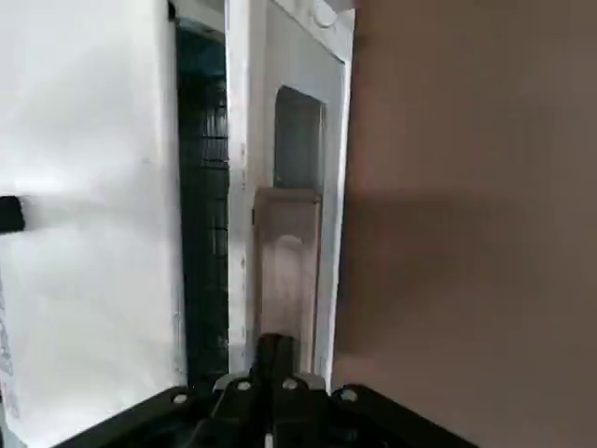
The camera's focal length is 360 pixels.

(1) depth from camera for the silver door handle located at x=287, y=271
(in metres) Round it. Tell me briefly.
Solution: Looking through the camera, the silver door handle located at x=287, y=271 is about 0.16 m away.
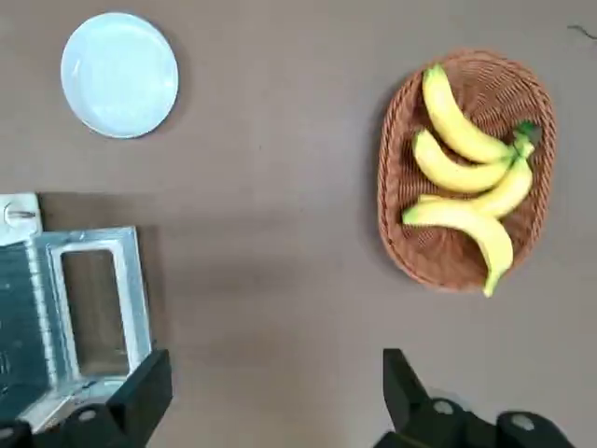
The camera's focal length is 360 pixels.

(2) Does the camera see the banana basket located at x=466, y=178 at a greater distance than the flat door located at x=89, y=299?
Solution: No.
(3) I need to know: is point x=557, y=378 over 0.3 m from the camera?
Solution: Yes.
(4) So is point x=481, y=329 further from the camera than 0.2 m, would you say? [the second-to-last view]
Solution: Yes.
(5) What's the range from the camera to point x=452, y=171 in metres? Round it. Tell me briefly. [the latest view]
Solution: Point x=452, y=171 appears at a camera distance of 0.53 m.
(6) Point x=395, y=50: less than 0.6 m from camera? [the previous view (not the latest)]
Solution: Yes.
